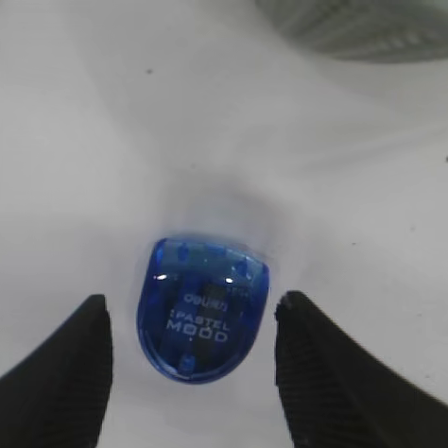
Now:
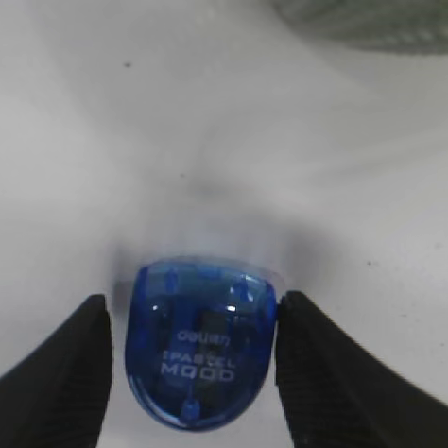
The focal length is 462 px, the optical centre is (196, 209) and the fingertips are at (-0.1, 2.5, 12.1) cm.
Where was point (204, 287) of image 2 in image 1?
[210, 262]
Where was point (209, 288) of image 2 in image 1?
[214, 264]
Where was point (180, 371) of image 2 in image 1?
[182, 329]
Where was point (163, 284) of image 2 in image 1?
[176, 255]
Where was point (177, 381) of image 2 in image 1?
[179, 337]
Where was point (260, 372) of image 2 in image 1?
[249, 338]
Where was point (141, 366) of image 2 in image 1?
[150, 321]
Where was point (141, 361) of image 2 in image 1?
[150, 317]
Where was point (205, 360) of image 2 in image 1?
[205, 321]
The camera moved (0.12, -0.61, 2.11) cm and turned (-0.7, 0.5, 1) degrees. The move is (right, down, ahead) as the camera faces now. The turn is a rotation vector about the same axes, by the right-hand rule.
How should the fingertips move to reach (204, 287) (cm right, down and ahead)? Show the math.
Same point in image 1: (210, 262)
Lens distortion: small
With the camera's turn undone = (210, 262) rotated by (0.7, -0.5, -1) degrees = (207, 256)
Shift in y = 256 - 287 = -31 px
Pixels from centre = 256 - 209 = 47 px
Depth = (focal length * move down - pixels from centre * move ahead) / shift = (462 * (-0.61) - 47 * 2.11) / (-31) = (-281.82 - 99.17) / (-31) = -380.99 / (-31) = 12.3 cm
Right of the camera = (x - centre x) * depth / focal length = (204 - 196) * 12.3 / 462 = 0.2 cm
Down from the camera = (y - centre y) * depth / focal length = (287 - 209) * 12.3 / 462 = 2.1 cm
Offset = (right, down, depth) - fingertips = (0.2, 2.1, 12.3) - (-0.1, 2.5, 12.1) = (0.3, -0.4, 0.2) cm
Would closing now pinch that exact spot? yes
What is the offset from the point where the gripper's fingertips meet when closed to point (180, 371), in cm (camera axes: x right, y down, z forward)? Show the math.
Same point in image 1: (182, 329)
Lens distortion: small
With the camera's turn undone = (182, 329) rotated by (0.7, -0.5, -1) degrees = (180, 323)
Shift in y = 323 - 371 = -48 px
Pixels from centre = 323 - 209 = 114 px
Depth = (focal length * move down - pixels from centre * move ahead) / shift = (462 * (-0.61) - 114 * 2.11) / (-48) = (-281.82 - 240.54) / (-48) = -522.36 / (-48) = 10.9 cm
Right of the camera = (x - centre x) * depth / focal length = (180 - 196) * 10.9 / 462 = -0.4 cm
Down from the camera = (y - centre y) * depth / focal length = (371 - 209) * 10.9 / 462 = 3.8 cm
Offset = (right, down, depth) - fingertips = (-0.4, 3.8, 10.9) - (-0.1, 2.5, 12.1) = (-0.3, 1.3, -1.2) cm
Would closing now pinch that exact spot? yes
